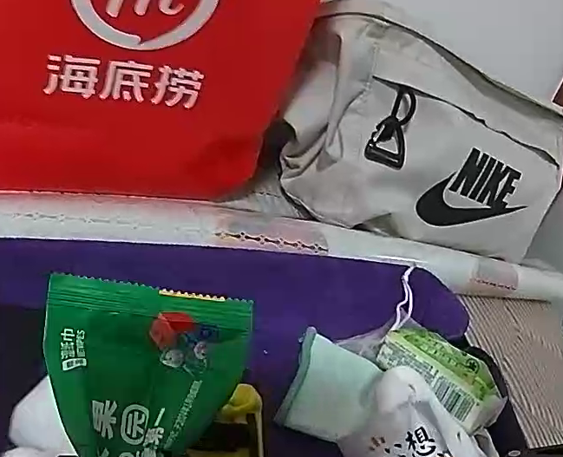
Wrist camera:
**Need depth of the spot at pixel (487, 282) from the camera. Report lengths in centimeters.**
Depth: 46.3 cm.

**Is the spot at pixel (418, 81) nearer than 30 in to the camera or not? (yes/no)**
Yes

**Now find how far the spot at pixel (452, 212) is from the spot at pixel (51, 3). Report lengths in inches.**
About 13.4 in apart.

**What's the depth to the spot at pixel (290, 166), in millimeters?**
That's 446 mm.

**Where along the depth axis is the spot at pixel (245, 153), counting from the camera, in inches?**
15.1 in.

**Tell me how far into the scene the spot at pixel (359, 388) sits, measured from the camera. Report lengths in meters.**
It's roughly 0.286 m from the lens.

